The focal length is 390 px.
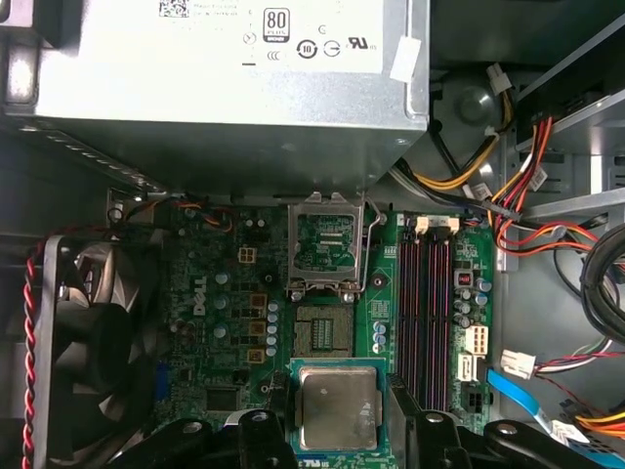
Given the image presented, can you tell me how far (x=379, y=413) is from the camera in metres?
0.15

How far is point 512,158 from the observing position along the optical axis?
0.904 feet

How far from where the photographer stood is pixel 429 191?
0.845 feet

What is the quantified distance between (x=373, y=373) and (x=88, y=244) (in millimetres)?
118

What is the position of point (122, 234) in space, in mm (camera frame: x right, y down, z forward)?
(-90, -2, 181)

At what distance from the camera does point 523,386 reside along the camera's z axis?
0.905ft

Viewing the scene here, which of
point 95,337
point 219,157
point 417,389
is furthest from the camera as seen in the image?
point 417,389

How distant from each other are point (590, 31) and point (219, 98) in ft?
0.74

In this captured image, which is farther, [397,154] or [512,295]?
[512,295]

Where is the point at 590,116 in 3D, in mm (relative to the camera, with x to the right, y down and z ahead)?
(150, -66, 206)

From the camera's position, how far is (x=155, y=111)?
0.12 m

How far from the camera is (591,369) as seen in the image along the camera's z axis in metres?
0.28

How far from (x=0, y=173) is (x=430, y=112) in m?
0.25

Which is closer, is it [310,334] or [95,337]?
[95,337]

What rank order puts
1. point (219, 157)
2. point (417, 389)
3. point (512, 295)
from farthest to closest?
point (512, 295), point (417, 389), point (219, 157)

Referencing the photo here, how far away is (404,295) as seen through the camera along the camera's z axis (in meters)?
0.26

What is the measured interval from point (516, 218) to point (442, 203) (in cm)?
4.9

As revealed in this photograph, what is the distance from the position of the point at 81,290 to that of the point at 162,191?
0.13 meters

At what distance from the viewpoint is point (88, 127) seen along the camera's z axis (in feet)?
0.44

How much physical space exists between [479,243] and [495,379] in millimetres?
90

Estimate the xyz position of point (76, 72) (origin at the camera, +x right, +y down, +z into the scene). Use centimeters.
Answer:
(-7.7, -5.5, 12.5)

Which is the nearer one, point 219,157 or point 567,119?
point 219,157

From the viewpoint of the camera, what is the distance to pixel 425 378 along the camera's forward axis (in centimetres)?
25.9
